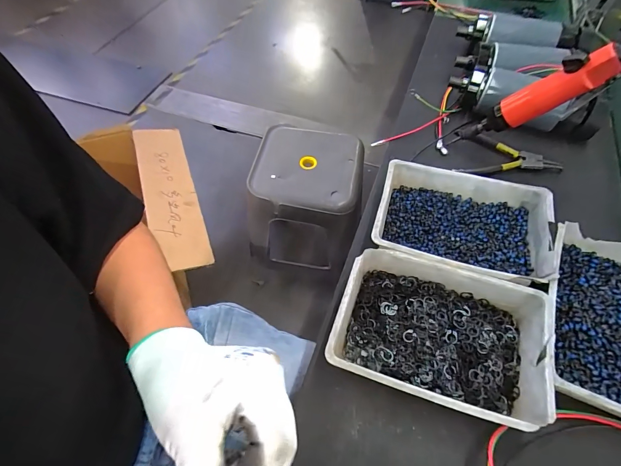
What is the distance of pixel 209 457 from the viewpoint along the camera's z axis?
0.197 metres

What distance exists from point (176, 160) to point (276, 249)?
57.8 centimetres

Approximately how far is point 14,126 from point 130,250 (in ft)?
0.537

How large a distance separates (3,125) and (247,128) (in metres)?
1.590

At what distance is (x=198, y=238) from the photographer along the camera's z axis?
37.42 inches

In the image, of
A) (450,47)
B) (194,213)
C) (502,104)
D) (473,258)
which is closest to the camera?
(473,258)

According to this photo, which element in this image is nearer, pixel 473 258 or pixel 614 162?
pixel 473 258

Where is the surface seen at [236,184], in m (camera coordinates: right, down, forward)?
(-0.356, -0.231, 1.590)

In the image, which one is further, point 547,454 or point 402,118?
point 402,118

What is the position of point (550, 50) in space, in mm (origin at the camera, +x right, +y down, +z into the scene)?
(434, -331, 600)

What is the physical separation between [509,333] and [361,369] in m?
0.178

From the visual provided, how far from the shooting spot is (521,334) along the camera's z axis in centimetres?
36.3

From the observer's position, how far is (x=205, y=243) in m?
0.950

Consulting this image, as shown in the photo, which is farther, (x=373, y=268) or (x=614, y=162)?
(x=614, y=162)

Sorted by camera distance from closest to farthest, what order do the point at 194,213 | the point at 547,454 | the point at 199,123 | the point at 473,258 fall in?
the point at 547,454 → the point at 473,258 → the point at 194,213 → the point at 199,123

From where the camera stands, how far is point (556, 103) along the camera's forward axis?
424 millimetres

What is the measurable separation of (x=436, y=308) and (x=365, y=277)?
0.088m

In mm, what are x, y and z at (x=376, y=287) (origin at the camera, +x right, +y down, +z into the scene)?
(79, 65, 394)

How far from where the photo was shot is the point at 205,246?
943mm

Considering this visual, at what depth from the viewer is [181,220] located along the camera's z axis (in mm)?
978

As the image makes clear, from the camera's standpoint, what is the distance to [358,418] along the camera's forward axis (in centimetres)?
33.5

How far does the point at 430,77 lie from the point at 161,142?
2.895 feet

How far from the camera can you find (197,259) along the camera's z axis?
0.915 metres
